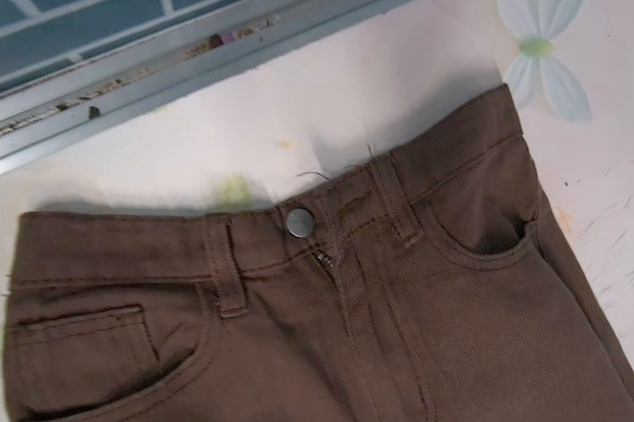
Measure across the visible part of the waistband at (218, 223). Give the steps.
Actual span ≈ 27.7 cm
Edge pixels: (11, 279), (487, 151)
Span in the image = sqrt((487 - 11)^2 + (279 - 151)^2) = 493 px
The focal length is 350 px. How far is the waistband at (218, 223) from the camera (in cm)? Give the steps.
Distance from the camera = focal length * actual span / span in the image = 350 * 27.7 / 493 = 19.7 cm
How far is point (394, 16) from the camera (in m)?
0.24
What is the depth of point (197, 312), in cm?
19.8
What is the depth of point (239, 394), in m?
0.20
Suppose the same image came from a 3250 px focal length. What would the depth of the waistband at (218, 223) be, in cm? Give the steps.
Distance from the camera = focal length * actual span / span in the image = 3250 * 27.7 / 493 = 182.6 cm
